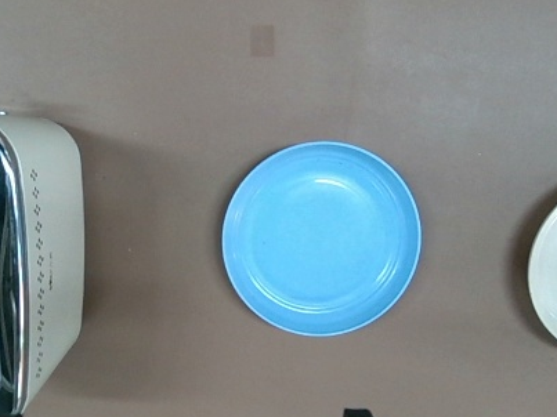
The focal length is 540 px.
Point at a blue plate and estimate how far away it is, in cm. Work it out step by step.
Location: (322, 235)
Opposite edges: (223, 238), (420, 238)
Apparent size = 420 - 223 = 197 px
Physical size ~ 19.9 cm
Depth = focal length * physical size / apparent size = 540 * 19.9 / 197 = 54.5 cm
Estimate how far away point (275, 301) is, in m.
0.555
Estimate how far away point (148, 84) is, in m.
0.531
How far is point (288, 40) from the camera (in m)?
0.524
